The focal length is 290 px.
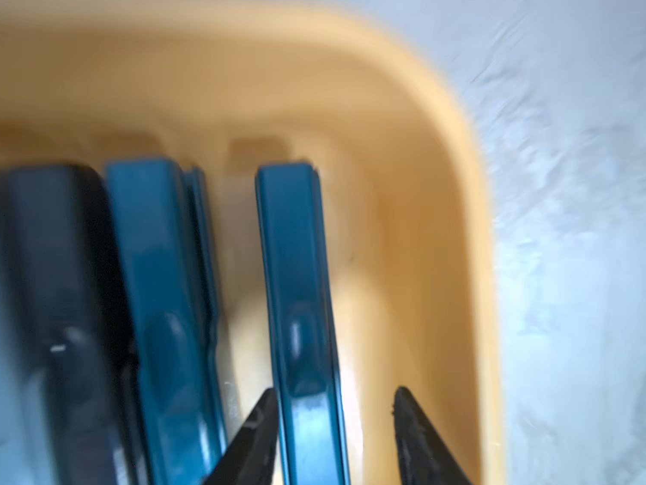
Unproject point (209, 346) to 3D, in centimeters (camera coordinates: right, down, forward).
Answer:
(-4.1, 3.6, 11.0)

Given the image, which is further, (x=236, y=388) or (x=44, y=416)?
(x=236, y=388)

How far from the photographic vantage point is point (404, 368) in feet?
0.49

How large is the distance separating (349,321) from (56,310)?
0.353 feet

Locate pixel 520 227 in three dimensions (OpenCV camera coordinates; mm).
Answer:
(109, -8, 151)

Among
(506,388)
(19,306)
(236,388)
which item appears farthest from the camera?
(506,388)

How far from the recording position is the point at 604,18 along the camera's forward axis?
0.482ft

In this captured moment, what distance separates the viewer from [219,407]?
0.11 meters

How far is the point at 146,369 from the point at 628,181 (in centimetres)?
25.6

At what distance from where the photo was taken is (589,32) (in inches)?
5.77

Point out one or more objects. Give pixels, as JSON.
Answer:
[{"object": "storage box", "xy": [447, 132]}]

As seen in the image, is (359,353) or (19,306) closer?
(19,306)

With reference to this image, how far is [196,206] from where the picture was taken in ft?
0.39

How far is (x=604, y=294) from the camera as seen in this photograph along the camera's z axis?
0.16 meters

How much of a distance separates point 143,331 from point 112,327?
1.0cm

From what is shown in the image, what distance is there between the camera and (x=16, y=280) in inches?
3.59

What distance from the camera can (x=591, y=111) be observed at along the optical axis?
0.15 meters

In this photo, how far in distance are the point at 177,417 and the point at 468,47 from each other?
197mm
